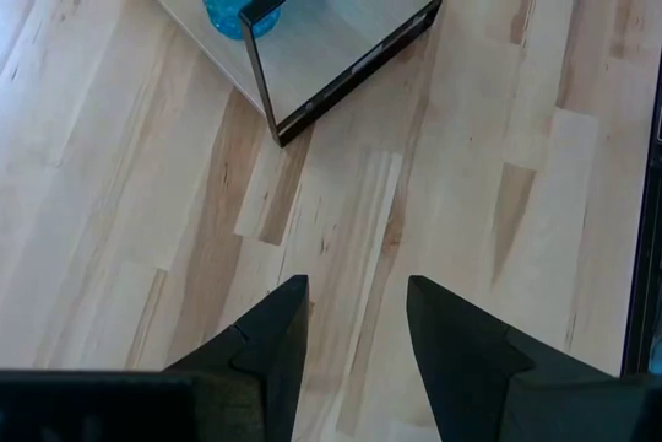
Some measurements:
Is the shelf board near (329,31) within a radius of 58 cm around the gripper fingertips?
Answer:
yes
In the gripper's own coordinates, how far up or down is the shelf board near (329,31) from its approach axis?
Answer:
9.6 cm up
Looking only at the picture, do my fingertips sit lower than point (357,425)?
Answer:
no
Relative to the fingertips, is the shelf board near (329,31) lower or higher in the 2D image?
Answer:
higher
